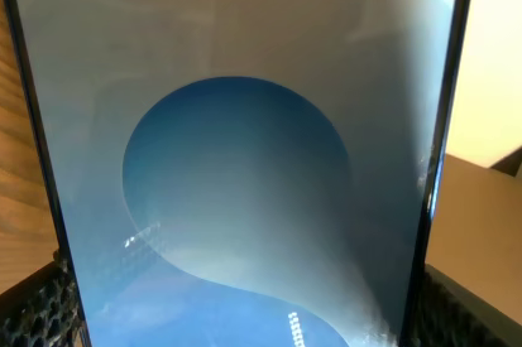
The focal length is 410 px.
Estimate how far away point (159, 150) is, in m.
0.079
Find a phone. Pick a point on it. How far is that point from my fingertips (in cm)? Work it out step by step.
Where the fingertips would meet: pixel (240, 286), depth ~ 9.5 cm
Phone: pixel (236, 41), depth ~ 7.1 cm
Ahead = object depth - fingertip depth = 7.1 - 9.5 = -2.4 cm
Right of the fingertips ~ 0.0 cm
Down from the fingertips ~ -5.1 cm
Straight-line distance = sqrt(ahead**2 + right**2 + down**2) = sqrt((-2.4)**2 + 0.0**2 + (-5.1)**2) = 5.6 cm
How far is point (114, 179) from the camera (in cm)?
8.1
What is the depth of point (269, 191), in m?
0.080
